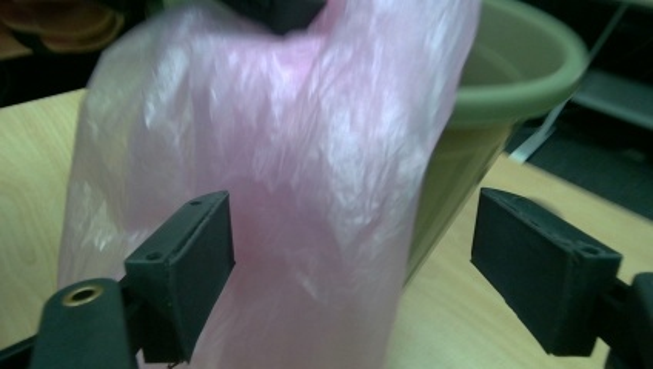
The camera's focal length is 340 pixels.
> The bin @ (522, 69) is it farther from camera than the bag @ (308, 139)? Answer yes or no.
yes
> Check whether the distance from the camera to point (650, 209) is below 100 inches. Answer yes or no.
yes
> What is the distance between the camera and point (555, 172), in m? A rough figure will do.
Estimated at 1.55 meters.
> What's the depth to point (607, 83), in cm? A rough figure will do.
I'd say 150 centimeters.
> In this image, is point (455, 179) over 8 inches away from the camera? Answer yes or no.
no
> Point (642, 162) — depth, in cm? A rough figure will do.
The depth is 169 centimeters.
